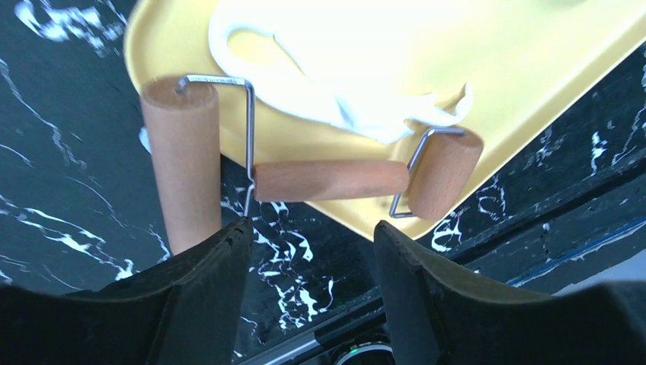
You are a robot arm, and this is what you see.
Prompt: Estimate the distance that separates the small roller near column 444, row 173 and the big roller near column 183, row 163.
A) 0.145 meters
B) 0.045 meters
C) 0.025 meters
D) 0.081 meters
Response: A) 0.145 meters

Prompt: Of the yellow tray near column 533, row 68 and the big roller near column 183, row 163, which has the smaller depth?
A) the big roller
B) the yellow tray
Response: A) the big roller

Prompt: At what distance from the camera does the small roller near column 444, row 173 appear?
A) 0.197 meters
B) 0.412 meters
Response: A) 0.197 meters

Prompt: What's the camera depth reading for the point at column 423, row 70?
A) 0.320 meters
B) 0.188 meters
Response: B) 0.188 meters

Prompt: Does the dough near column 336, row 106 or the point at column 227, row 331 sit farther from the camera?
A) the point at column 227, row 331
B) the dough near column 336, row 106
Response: B) the dough near column 336, row 106

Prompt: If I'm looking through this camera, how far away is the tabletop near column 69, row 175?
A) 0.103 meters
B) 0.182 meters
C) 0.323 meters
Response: B) 0.182 meters

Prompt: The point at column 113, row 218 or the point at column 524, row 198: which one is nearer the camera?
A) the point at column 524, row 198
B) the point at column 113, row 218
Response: B) the point at column 113, row 218

